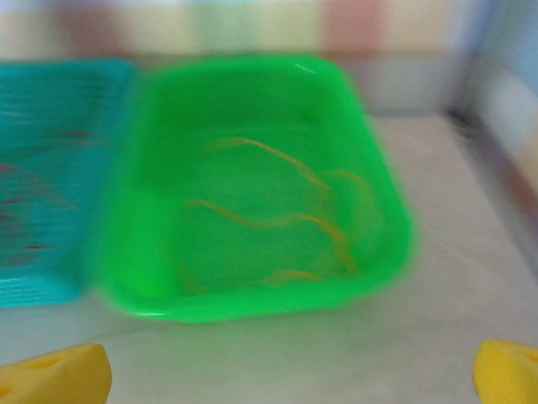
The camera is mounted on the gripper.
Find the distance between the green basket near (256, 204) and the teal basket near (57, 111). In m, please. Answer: Just about 0.346 m.
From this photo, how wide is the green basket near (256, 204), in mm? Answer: Somewhere near 252 mm.
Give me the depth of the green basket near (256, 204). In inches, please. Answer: It's roughly 17.5 in from the lens.
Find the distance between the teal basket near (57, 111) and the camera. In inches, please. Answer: Somewhere near 21.0 in.
